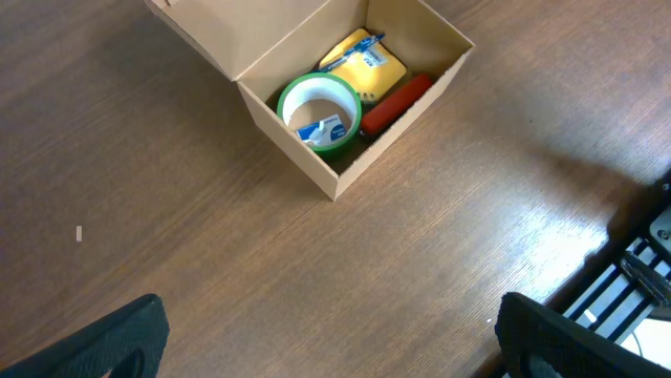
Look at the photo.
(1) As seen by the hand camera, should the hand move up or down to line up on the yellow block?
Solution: up
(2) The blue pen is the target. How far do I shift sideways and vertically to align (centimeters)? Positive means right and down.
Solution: [+4.0, -5.2]
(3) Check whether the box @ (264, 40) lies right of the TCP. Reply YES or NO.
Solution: NO
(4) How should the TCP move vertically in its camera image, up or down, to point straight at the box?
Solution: up
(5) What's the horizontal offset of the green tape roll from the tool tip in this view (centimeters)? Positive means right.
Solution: -1.8
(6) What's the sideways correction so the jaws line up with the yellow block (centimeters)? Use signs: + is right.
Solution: +4.2
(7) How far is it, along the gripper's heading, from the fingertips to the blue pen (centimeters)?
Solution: 37.2
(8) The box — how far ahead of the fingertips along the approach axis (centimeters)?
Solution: 28.5
